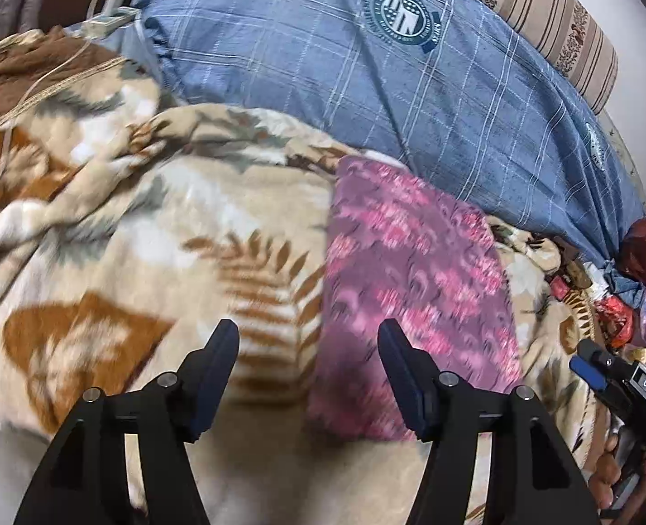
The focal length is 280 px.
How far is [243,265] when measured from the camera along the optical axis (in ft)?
0.732

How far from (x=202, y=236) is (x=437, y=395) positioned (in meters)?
0.210

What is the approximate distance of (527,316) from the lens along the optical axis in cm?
34.0

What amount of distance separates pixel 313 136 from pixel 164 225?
0.293 meters

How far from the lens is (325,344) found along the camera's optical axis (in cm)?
17.2

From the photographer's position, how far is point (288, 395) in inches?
6.92

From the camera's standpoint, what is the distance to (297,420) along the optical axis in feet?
0.552

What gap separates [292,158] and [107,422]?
35.0 centimetres

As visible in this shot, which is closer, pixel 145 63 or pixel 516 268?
pixel 145 63

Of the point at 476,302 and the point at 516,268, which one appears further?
the point at 516,268

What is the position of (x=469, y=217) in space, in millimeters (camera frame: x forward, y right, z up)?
(337, 198, 59)

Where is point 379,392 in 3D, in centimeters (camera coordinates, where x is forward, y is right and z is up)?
(16.7, 3.8, -8.5)

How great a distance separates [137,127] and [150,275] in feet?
0.635

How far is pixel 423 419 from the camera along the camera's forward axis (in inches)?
2.62

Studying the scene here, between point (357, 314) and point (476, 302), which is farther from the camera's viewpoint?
point (476, 302)

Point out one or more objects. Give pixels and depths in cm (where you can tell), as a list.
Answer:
- striped bolster (544, 14)
- beige leaf-pattern blanket (141, 236): 19.4 cm
- blue checked pillow (413, 69): 37.9 cm

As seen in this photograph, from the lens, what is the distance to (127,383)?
0.136m

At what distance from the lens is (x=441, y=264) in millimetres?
258
